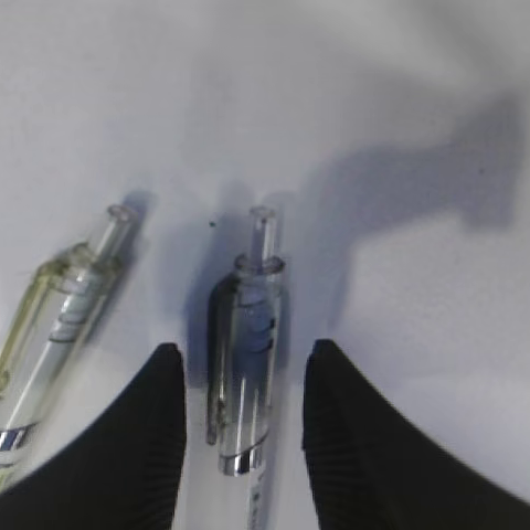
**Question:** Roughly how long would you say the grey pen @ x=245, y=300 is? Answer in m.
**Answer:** 0.063m.

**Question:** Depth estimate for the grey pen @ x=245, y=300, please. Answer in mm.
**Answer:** 115mm.

